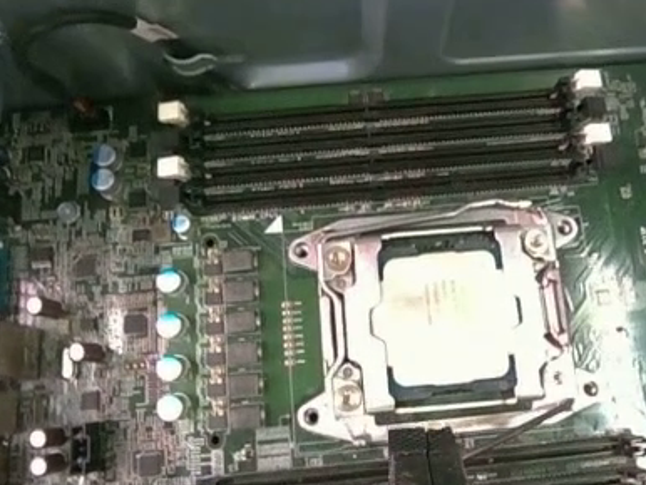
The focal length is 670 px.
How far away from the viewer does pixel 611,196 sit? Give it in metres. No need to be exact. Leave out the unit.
0.23
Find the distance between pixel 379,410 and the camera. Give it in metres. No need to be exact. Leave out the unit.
0.22
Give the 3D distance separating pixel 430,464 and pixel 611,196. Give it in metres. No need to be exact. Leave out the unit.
0.14
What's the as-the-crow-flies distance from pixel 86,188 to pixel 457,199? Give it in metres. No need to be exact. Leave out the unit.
0.13
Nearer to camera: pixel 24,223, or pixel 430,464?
pixel 430,464
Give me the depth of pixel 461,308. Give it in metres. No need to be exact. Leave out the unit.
0.22
